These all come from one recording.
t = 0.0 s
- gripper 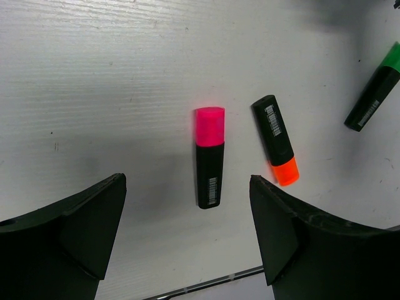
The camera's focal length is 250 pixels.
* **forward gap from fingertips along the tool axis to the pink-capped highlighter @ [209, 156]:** 59mm
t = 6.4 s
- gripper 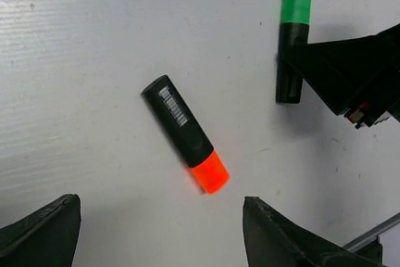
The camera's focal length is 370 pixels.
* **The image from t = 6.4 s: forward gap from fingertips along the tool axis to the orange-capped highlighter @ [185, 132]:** 116mm
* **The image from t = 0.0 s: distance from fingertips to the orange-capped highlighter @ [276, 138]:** 134mm
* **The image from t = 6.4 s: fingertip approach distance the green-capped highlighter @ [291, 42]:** 216mm
